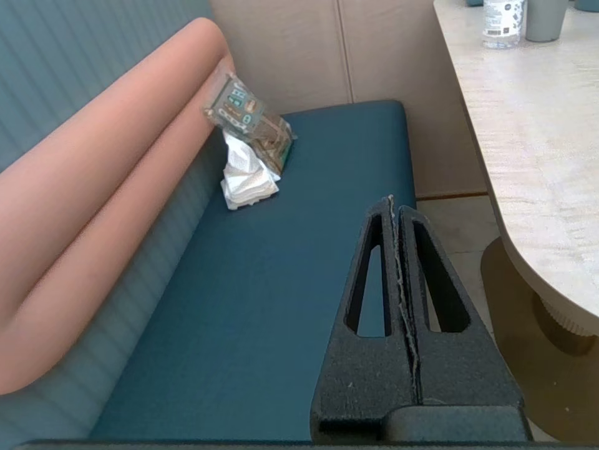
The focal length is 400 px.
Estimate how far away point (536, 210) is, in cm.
39.6
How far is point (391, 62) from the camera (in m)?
1.382
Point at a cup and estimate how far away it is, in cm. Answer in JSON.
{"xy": [538, 22], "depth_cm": 73.8}
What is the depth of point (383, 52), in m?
1.361
